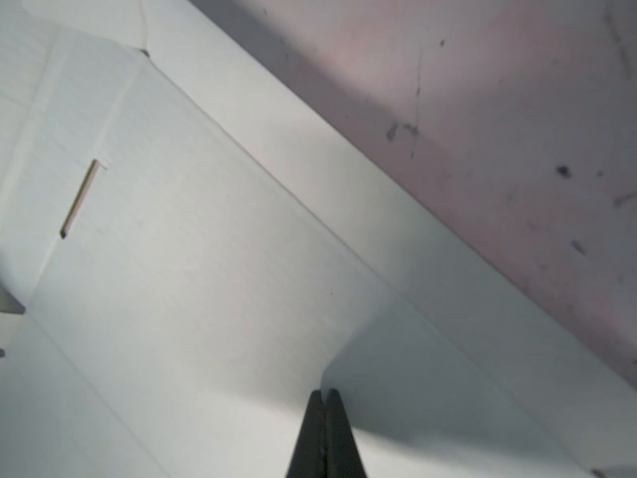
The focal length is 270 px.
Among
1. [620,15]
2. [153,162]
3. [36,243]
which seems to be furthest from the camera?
[36,243]

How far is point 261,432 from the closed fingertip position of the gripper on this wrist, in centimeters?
2.7

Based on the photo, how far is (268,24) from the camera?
90 mm

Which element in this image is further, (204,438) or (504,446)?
(204,438)

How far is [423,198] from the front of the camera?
84 millimetres

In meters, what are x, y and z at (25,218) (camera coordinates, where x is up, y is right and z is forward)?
(0.009, -0.130, 0.122)

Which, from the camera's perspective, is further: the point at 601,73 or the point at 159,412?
the point at 159,412

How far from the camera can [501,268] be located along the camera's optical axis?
3.15 inches

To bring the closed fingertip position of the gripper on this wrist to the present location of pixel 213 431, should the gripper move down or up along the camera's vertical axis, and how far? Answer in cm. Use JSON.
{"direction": "down", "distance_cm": 1.7}

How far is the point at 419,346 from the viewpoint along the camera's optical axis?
84mm

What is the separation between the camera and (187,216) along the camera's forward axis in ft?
0.324

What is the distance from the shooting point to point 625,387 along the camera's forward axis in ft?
0.237

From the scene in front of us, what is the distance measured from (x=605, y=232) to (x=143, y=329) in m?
0.159

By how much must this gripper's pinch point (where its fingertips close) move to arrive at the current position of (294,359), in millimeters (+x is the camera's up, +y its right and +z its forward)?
(14, -9, 2)

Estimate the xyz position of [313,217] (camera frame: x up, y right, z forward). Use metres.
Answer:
(0.006, -0.001, 0.088)

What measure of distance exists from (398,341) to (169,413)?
0.321 ft

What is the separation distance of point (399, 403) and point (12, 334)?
0.182 meters

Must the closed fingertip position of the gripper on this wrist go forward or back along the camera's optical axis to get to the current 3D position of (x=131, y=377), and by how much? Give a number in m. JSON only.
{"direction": "forward", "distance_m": 0.021}

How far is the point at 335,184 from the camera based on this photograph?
8.6 cm

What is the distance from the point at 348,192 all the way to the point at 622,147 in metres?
0.073

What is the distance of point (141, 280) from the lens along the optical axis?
107mm

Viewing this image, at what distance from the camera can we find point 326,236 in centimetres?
8.8

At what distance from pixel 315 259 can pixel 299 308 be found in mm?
17

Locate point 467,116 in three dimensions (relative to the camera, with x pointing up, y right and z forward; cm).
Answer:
(3.4, 4.4, 8.0)

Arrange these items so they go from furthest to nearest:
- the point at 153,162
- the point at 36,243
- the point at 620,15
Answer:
the point at 36,243
the point at 153,162
the point at 620,15

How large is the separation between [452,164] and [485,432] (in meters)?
0.078

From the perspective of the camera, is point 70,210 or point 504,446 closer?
point 504,446
